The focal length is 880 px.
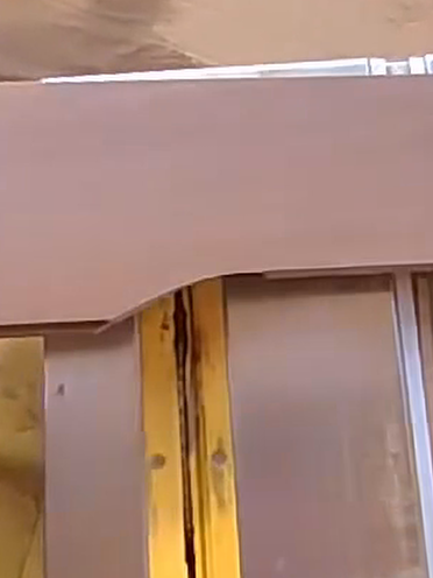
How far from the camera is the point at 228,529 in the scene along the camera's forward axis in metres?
0.504

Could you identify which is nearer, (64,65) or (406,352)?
(406,352)

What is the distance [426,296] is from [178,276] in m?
0.145

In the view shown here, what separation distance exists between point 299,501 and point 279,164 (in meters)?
0.186

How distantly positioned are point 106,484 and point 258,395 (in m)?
0.096

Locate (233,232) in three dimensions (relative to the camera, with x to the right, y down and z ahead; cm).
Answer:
(1.0, -3.2, 49.9)

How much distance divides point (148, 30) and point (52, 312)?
41.5 centimetres

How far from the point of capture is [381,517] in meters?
0.501

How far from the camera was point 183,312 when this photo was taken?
0.518m

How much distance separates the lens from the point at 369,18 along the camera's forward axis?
32.47 inches

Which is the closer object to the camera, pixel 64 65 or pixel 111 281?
pixel 111 281

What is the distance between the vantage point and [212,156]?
1.625ft

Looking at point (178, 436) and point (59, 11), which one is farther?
point (59, 11)

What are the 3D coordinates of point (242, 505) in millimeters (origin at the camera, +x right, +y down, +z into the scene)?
(15, 116, 505)

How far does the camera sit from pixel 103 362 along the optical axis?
0.517 meters

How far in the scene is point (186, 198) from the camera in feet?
1.632

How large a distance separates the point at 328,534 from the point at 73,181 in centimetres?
23.8

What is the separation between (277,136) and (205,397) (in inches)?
6.02

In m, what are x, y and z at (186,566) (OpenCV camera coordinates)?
(-0.016, 0.148, 0.503)

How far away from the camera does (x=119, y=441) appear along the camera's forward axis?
51.0cm

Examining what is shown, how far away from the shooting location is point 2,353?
648mm
